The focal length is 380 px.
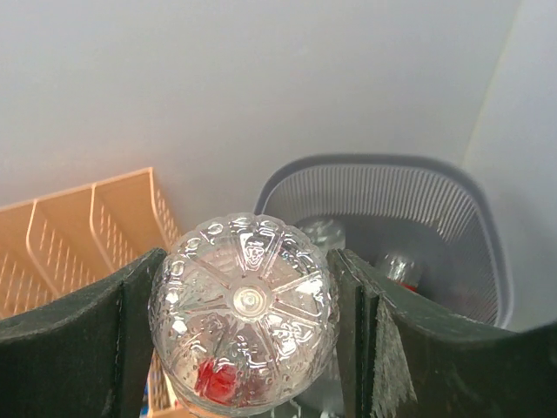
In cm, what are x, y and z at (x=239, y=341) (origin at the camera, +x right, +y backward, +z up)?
(-1.2, -11.9, -4.2)

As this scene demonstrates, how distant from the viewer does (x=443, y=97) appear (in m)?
0.54

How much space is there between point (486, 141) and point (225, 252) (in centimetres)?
54.6

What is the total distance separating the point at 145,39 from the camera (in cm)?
43.8

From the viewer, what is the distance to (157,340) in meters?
0.12

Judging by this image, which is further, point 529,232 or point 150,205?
point 150,205

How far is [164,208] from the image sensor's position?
54.8cm

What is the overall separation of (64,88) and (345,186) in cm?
37.4

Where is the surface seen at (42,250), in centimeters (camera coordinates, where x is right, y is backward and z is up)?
(-31.2, -48.7, -5.5)

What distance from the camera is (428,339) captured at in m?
0.06

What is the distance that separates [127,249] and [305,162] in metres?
0.32

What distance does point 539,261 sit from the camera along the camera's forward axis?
471mm

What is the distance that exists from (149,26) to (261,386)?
1.421ft

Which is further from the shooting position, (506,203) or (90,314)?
(506,203)

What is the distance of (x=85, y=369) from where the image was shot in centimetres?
7.5

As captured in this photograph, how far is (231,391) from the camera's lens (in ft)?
0.38

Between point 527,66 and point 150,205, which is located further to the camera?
point 150,205

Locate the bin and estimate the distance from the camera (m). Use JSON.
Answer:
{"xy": [457, 209], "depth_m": 0.439}
